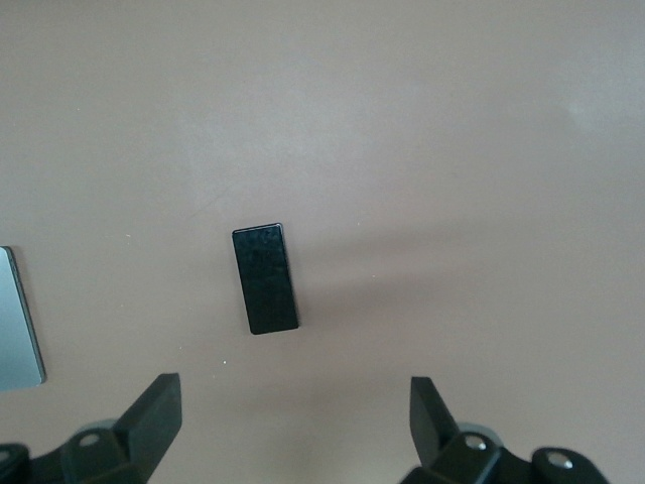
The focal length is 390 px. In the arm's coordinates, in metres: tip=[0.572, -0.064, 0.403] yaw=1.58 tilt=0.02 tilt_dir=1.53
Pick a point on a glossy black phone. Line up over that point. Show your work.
Glossy black phone: pixel (260, 251)
Spot straight below the gripper: (309, 252)
Error right in the picture ≈ -0.070 m
Error up in the picture ≈ 0.003 m
Picture right, in the arm's axes = (cos(yaw), sin(yaw)) = (cos(1.58), sin(1.58)) = (-0.009, 1.000)
Picture up, in the arm's axes = (-sin(yaw), cos(yaw)) = (-1.000, -0.009)
Move = error right · picture right + error up · picture up = -0.070 · (-0.009, 1.000) + 0.003 · (-1.000, -0.009) = (-0.002, -0.070) m
New position = tip + move = (0.572, -0.064) + (-0.002, -0.070) = (0.570, -0.134) m
Length of the move = √((-0.002)² + (-0.070)²) = 0.070 m
Already lined up (within 0.02 m)? 0.070 ≥ 0.02, so no
